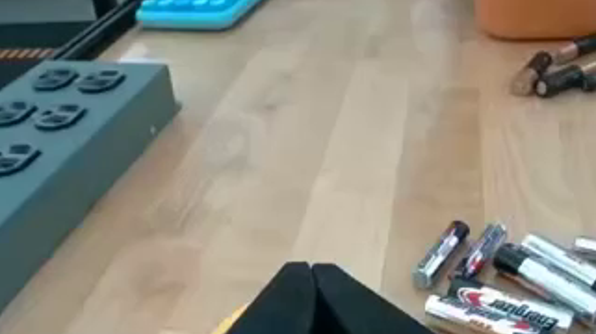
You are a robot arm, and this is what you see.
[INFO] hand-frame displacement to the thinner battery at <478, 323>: Right by 7.4 cm; down by 8.1 cm; forward by 11.2 cm.
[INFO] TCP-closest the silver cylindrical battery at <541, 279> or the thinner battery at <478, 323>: The thinner battery.
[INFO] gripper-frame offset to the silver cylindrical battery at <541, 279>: Right by 10.7 cm; down by 7.1 cm; forward by 13.1 cm.
